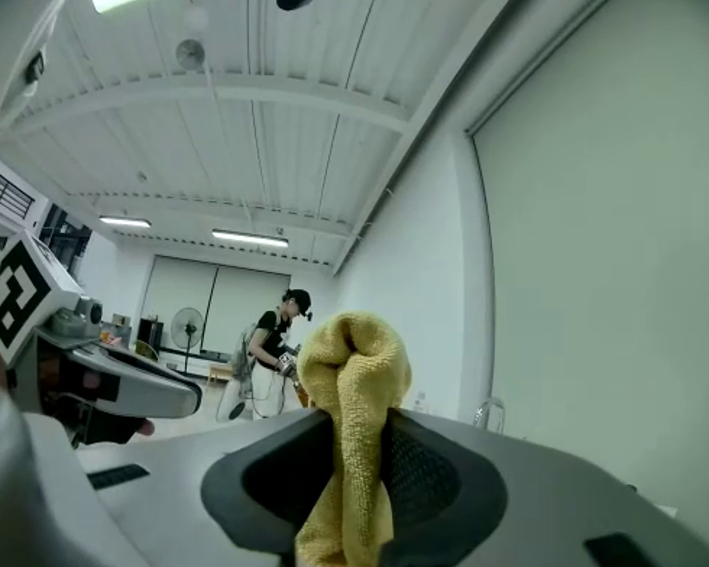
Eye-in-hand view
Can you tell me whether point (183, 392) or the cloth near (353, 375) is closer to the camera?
the cloth near (353, 375)

